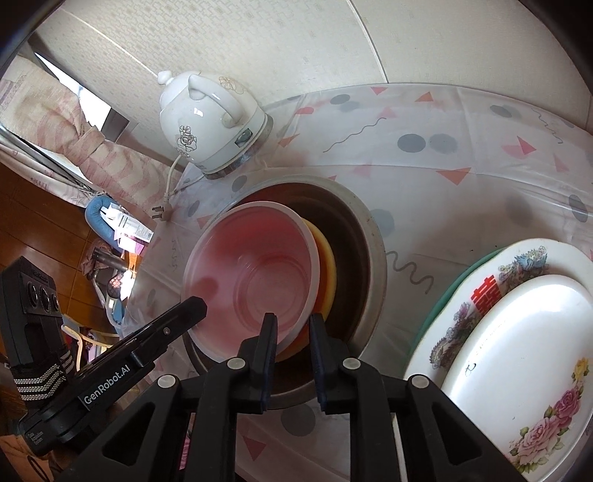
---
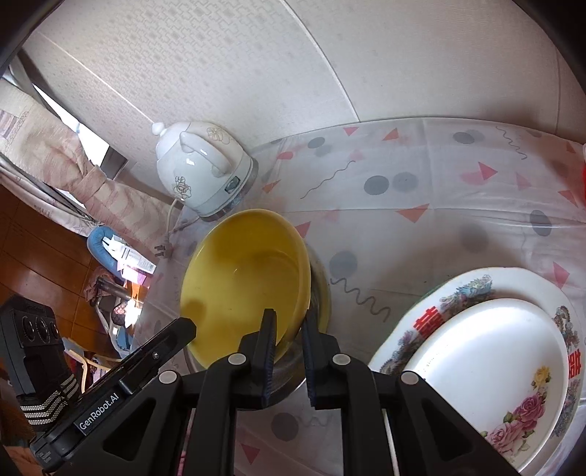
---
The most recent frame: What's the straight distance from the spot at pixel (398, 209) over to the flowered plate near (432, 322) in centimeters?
12.6
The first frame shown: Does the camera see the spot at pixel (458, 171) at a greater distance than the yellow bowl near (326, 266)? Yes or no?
Yes
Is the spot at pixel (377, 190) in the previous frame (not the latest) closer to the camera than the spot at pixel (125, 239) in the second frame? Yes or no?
Yes
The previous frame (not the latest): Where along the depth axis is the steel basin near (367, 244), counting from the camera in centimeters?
12.5
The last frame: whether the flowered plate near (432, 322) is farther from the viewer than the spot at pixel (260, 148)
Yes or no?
No
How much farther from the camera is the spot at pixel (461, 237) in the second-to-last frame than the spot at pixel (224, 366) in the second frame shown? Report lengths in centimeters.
6.5
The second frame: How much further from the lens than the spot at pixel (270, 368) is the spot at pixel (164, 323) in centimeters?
26.3
